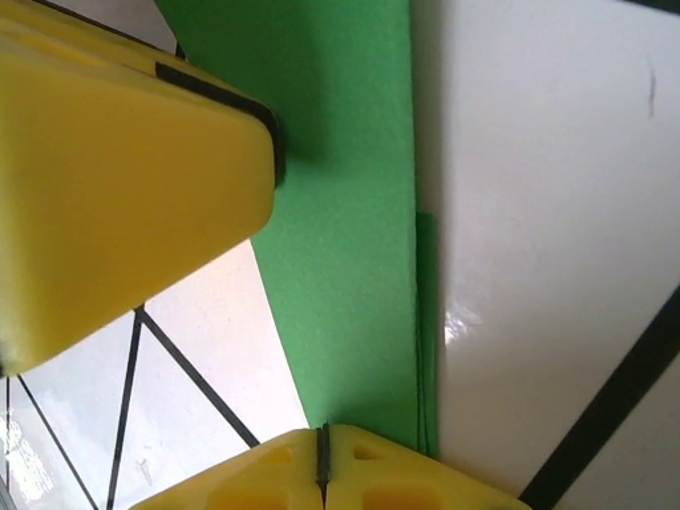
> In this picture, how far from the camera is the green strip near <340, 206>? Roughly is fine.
8 centimetres.
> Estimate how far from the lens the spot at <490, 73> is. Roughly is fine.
7 centimetres.
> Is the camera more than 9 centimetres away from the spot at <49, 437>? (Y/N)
Y.
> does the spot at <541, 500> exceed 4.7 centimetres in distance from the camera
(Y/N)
Y.
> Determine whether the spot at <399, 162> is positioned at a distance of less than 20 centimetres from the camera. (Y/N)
Y.
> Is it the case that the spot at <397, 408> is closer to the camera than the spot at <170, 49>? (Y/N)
Y.
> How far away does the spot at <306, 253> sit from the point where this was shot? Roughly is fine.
9 centimetres.
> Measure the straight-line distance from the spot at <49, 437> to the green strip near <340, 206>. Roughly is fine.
20 centimetres.
